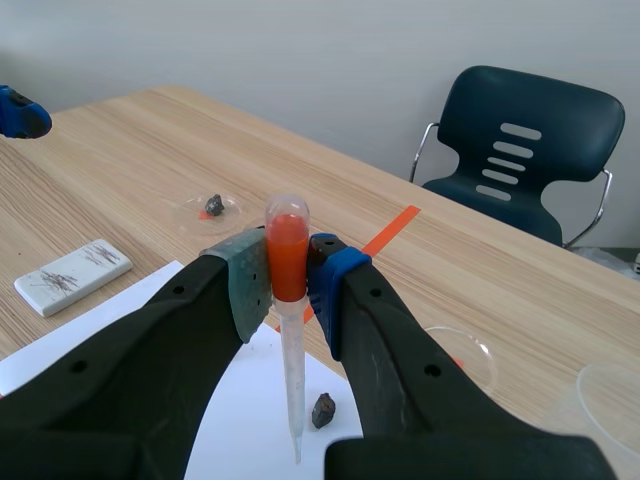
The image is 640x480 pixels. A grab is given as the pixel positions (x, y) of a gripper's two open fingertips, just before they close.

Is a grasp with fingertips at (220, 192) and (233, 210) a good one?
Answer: No

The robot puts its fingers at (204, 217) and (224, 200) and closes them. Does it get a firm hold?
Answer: Yes

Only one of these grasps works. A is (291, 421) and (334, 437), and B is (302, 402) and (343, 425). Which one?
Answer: B

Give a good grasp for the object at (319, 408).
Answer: [[303, 403], [343, 423]]

